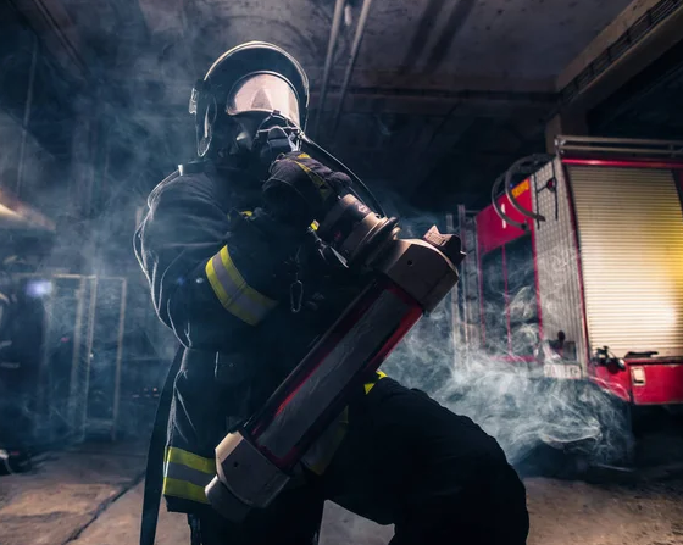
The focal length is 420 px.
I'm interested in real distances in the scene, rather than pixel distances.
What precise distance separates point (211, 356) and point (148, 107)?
5881 millimetres

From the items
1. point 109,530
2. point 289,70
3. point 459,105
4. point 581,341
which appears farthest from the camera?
point 459,105

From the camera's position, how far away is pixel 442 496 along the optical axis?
118cm

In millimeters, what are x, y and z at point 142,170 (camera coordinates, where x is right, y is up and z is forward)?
(-3533, 1810, 7413)

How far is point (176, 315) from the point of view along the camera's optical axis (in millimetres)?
1318

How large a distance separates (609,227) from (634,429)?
2.13m

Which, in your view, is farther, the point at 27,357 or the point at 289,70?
the point at 27,357

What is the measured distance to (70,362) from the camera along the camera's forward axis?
6.30 metres

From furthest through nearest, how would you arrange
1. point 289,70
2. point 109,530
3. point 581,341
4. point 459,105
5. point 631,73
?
point 459,105
point 631,73
point 581,341
point 109,530
point 289,70

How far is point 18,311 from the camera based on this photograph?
5929 millimetres

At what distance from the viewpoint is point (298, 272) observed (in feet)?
4.33

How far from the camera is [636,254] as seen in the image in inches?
179

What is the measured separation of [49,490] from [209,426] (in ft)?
12.5

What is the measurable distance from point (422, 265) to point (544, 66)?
598 cm

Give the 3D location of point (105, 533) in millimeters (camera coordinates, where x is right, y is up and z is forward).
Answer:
(-1696, -1877, 2968)

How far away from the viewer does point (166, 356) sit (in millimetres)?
6608

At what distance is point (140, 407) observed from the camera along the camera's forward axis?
20.8ft

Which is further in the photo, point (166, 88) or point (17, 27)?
point (166, 88)

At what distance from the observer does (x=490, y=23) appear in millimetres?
5021

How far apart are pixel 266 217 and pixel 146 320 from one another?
619 cm

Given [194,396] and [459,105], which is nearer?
[194,396]

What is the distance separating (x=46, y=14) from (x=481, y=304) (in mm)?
6351

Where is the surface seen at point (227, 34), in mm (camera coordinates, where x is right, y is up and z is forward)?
(-1397, 2909, 5157)
